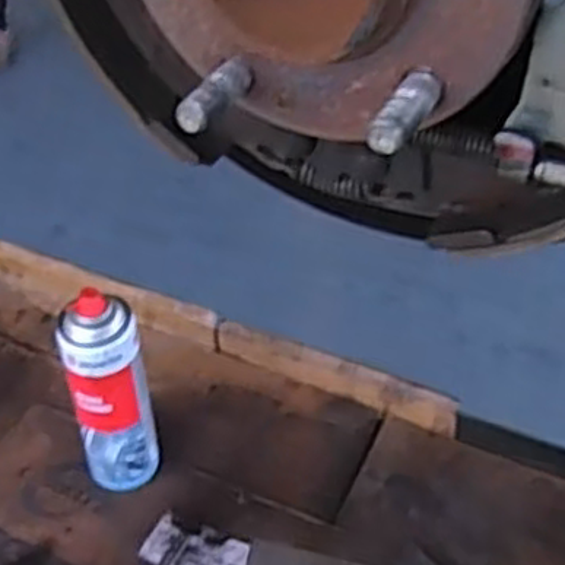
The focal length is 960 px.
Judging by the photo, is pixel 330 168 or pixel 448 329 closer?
pixel 330 168

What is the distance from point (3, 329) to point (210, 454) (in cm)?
29.9

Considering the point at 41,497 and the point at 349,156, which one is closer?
the point at 349,156

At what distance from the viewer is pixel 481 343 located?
200.3 cm

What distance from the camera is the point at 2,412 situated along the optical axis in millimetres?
966

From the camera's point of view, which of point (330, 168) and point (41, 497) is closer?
point (330, 168)

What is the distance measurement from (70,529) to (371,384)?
0.300 metres

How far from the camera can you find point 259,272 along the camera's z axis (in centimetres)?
235.6

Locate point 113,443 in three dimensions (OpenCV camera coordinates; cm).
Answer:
(-14.8, 13.7, 84.2)

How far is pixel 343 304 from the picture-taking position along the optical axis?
2.240 meters

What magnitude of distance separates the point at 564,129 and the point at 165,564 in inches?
24.46

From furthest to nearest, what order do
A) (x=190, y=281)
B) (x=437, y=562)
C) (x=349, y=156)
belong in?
(x=190, y=281) > (x=437, y=562) > (x=349, y=156)

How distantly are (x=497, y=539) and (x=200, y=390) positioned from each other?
1.003 ft

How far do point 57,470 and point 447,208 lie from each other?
0.633m

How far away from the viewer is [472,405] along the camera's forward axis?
1.925 meters

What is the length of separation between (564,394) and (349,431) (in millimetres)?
1106

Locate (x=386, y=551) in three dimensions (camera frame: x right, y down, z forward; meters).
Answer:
(0.083, 0.219, 0.830)

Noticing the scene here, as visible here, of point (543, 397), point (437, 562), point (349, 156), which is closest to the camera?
point (349, 156)

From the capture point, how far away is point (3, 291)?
1.079 m

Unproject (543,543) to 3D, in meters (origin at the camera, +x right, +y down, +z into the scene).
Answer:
(0.212, 0.211, 0.835)

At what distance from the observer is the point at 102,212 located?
243.8 centimetres

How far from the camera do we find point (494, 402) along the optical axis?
1.915 m

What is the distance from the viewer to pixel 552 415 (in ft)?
6.134
